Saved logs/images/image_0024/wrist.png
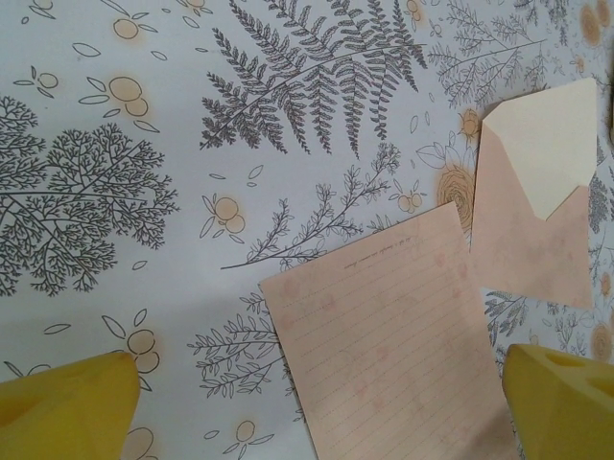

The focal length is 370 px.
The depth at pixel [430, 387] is 8.4 in.
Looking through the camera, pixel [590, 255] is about 12.9 in away.
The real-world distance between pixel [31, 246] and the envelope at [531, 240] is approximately 12.0 in.
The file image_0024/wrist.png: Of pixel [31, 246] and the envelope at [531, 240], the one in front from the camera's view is pixel [31, 246].
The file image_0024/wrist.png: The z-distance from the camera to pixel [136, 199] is 5.6 in.
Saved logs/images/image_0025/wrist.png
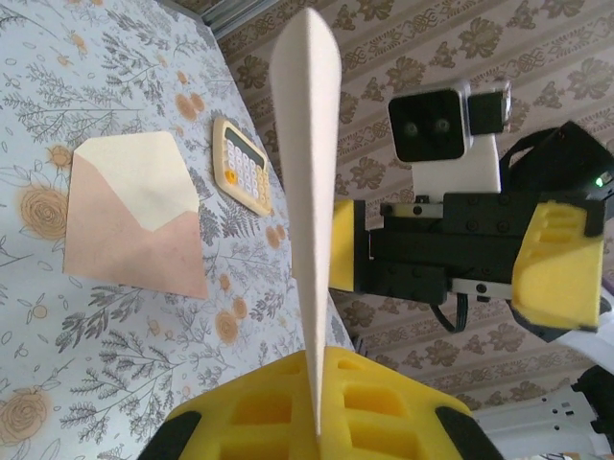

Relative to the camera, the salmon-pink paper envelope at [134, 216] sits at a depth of 14.4 in.
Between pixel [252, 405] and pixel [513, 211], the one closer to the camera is pixel [252, 405].
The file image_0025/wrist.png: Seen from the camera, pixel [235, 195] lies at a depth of 21.1 in.
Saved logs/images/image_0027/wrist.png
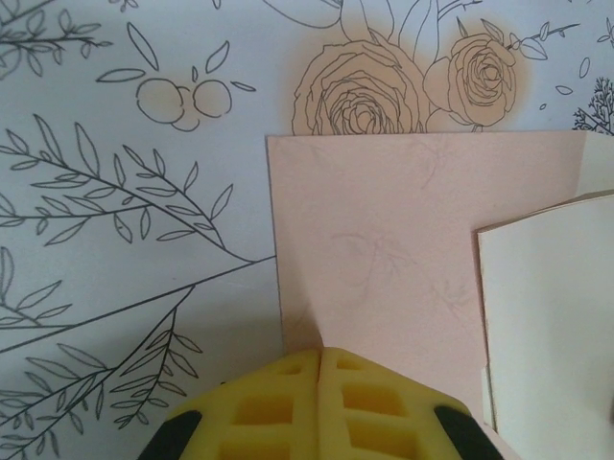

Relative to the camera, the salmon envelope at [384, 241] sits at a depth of 3.9 in.
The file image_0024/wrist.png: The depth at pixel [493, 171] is 10.3 in.
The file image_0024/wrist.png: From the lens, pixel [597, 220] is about 13.4 in away.
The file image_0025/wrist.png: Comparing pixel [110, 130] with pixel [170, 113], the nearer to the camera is pixel [110, 130].
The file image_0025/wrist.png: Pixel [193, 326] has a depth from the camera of 15.2 in.
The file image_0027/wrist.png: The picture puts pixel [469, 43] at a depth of 4.1 in.
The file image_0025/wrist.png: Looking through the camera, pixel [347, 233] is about 8.9 in away.
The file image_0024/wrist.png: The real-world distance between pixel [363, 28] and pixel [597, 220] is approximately 11.4 in.
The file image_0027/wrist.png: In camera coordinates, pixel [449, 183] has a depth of 4.2 in.
